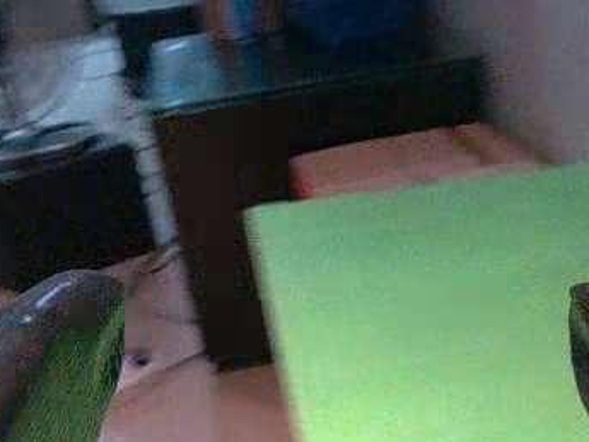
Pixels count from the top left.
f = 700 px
Seen from the camera, which is farther off, the spot at (115,290) or the spot at (299,277)? Use a full sentence.
Answer: Of the two, the spot at (115,290) and the spot at (299,277), the farther is the spot at (299,277).
Let me know the depth of the spot at (313,321). Use a full sentence.
Answer: By my estimate, the spot at (313,321) is 51.7 cm from the camera.
Assess if the spot at (415,306) is at a larger distance from the camera than the spot at (207,99).
Answer: No
Which would the camera see as farther away: the spot at (84,348) or the spot at (402,302)? Use a full sentence.
Answer: Of the spot at (84,348) and the spot at (402,302), the one with the larger depth is the spot at (402,302).
Measure how far the spot at (402,302) and the spot at (84,348) are from each other. Use a full sentence.
Answer: The distance separating the spot at (402,302) and the spot at (84,348) is roughly 46.2 cm.
Measure how far the spot at (415,306) and the spot at (115,290) are from each other. Use a full sentence.
Answer: The segment joining the spot at (415,306) and the spot at (115,290) has a length of 44.9 cm.
